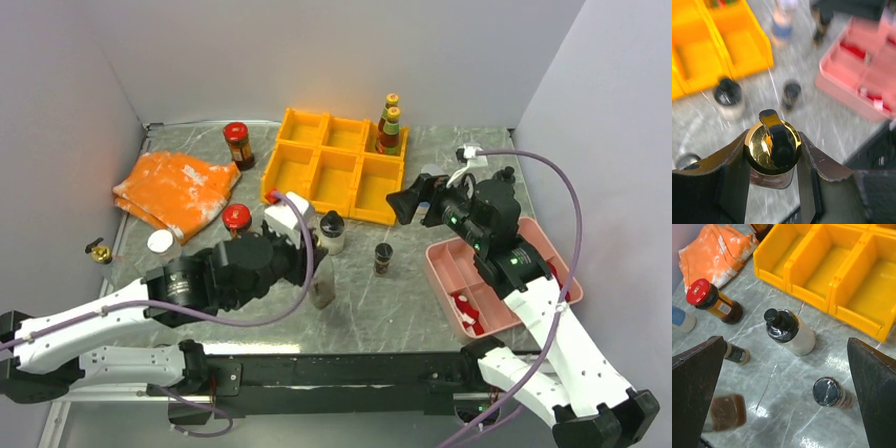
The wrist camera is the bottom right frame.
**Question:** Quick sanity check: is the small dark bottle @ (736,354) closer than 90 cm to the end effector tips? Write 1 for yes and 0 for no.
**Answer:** 1

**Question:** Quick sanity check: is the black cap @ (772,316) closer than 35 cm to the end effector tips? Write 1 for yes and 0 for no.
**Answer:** 1

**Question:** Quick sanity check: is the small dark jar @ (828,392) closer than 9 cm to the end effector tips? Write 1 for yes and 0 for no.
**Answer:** 0

